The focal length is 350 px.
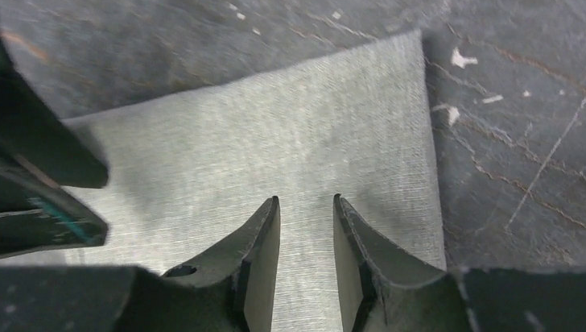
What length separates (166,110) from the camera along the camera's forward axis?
0.675ft

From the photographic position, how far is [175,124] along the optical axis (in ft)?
0.669

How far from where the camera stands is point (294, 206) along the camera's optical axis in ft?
0.600

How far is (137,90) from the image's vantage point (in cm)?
22.7

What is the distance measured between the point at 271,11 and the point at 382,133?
0.293ft

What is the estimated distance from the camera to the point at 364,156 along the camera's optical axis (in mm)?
170

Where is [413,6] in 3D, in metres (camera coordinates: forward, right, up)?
(0.159, 0.056, 0.074)

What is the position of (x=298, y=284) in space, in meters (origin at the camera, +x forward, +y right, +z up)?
(0.187, 0.003, -0.063)

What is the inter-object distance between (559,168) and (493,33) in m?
0.064

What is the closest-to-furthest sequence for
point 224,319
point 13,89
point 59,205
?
point 224,319, point 59,205, point 13,89

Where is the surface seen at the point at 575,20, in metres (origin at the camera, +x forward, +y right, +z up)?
(0.135, 0.115, 0.059)

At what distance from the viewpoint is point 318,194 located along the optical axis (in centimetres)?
17.8

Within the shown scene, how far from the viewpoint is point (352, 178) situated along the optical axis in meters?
0.173

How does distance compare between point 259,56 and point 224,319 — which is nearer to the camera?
point 224,319

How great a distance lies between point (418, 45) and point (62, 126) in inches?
7.99

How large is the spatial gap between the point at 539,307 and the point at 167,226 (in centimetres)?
21.0

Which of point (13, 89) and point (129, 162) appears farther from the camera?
point (129, 162)

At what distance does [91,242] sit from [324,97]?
0.143m

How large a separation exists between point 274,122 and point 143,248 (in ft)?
0.394

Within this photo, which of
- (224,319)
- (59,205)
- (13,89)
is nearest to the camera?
(224,319)

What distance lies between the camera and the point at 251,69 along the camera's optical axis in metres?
0.194

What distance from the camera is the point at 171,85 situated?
0.216m

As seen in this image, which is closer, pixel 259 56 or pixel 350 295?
pixel 350 295
